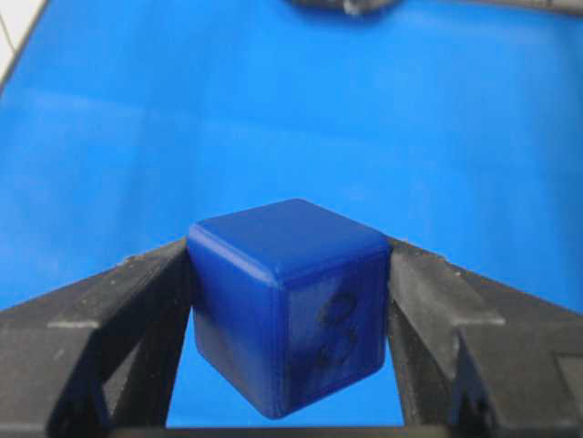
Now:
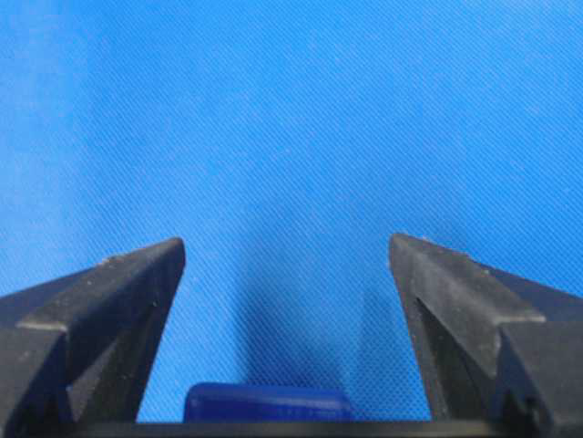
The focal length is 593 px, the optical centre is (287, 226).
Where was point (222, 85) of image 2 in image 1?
[225, 211]
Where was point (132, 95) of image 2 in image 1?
[187, 210]
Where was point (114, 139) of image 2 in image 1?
[178, 226]
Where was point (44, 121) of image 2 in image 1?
[148, 216]
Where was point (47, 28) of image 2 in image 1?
[150, 179]
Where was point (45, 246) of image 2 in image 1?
hidden
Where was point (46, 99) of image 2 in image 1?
[149, 207]
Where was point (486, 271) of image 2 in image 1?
on the gripper
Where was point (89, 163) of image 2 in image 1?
[167, 235]
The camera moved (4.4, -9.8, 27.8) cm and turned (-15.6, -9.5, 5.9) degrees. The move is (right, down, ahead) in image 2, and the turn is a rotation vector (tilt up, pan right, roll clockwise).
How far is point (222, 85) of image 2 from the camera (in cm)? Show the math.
Same point in image 1: (225, 211)
Lens distortion: small
With the camera's turn undone = (225, 211) rotated by (15.6, 9.5, -5.9) degrees = (314, 46)
Disparity in x = 314 - 222 = 92 px
Pixels from centre = 314 - 287 = 27 px
Depth = (focal length * move right - pixels from centre * move ahead) / disparity = (593 * 4.4 - 27 * 27.8) / 92 = (2609.2 - 750.6) / 92 = 1858.6 / 92 = 20.2 cm
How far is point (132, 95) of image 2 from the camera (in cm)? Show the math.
Same point in image 1: (187, 210)
Lens distortion: small
With the camera's turn undone = (187, 210) rotated by (15.6, 9.5, -5.9) degrees = (275, 50)
Disparity in x = 275 - 132 = 143 px
Pixels from centre = 275 - 287 = -12 px
Depth = (focal length * move right - pixels from centre * move ahead) / disparity = (593 * 4.4 - (-12) * 27.8) / 143 = (2609.2 - (-333.6)) / 143 = 2942.8 / 143 = 20.6 cm
